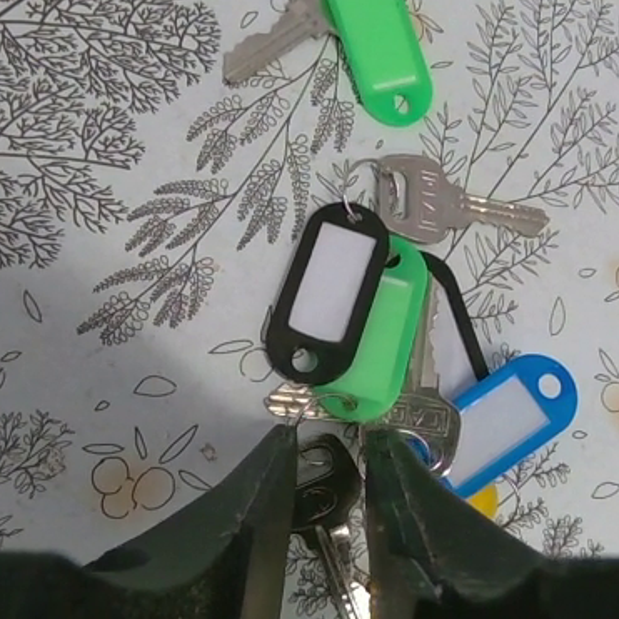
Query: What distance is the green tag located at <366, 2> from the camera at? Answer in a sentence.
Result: The green tag located at <366, 2> appears at a camera distance of 17.3 cm.
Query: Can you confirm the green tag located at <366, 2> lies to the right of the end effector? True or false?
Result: True.
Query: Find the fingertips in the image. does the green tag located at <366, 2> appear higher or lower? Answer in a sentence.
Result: The green tag located at <366, 2> is higher in the image.
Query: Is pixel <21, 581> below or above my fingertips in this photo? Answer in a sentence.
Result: In the photo, pixel <21, 581> is below the fingertips.
